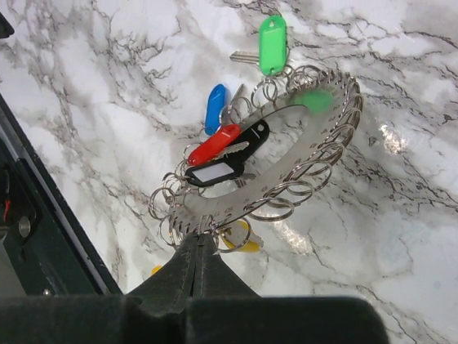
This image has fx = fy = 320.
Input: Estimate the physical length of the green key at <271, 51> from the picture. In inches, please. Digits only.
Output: 1.8
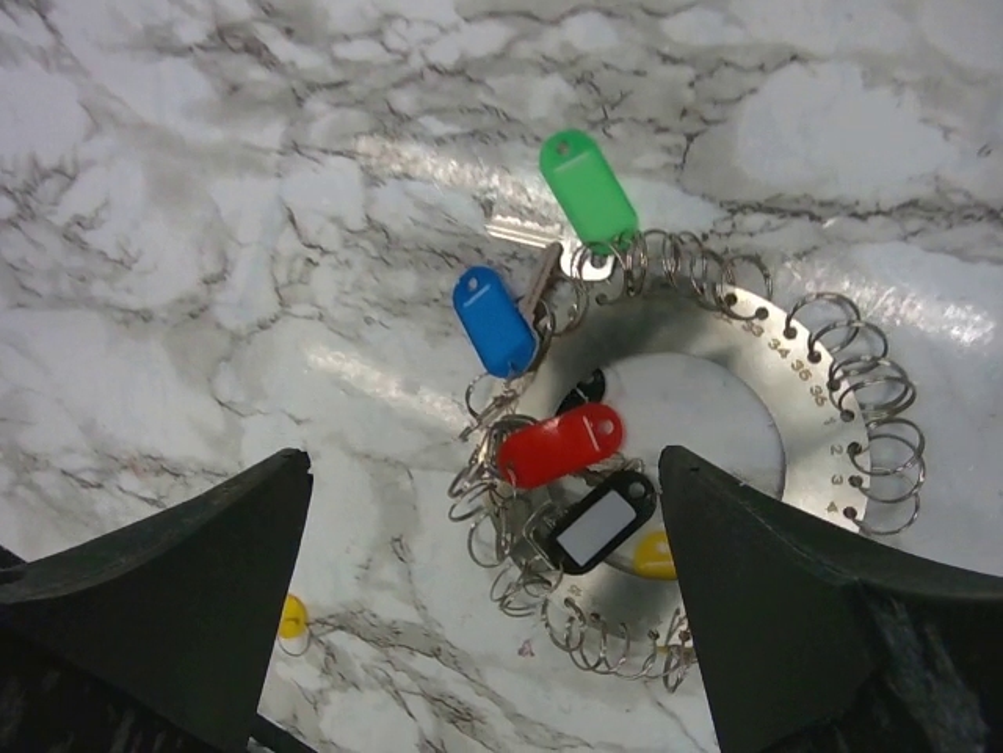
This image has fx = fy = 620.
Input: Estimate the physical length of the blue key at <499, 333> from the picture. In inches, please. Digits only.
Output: 1.8
